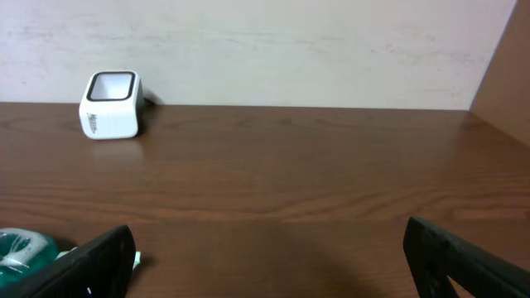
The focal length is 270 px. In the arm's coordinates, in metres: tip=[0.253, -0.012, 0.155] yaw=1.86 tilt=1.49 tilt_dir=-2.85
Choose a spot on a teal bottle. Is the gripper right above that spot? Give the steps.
Teal bottle: at (28, 248)
Where the gripper would land: below the image
Gap right in the image ≈ -0.203 m
Gap up in the image ≈ 0.094 m
Image right, in the arm's axes = (cos(yaw), sin(yaw)) = (cos(1.86), sin(1.86)) = (-0.285, 0.958)
Image up, in the arm's axes = (-sin(yaw), cos(yaw)) = (-0.958, -0.285)
Move = gap right × image right + gap up × image up = -0.203 × (-0.285, 0.958) + 0.094 × (-0.958, -0.285) = (-0.032, -0.221) m
New position = tip + move = (0.253, -0.012) + (-0.032, -0.221) = (0.221, -0.233) m
Length of the move = √((-0.032)² + (-0.221)²) = 0.223 m
Lined up (within 0.02 m)? 0.223 ≥ 0.02, so no
